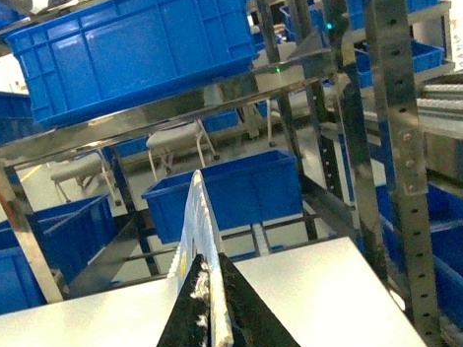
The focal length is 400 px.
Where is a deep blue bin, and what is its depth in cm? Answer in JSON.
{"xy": [161, 39], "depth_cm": 65.5}
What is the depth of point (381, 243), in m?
0.745
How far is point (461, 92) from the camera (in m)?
1.132
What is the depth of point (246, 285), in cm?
8.2
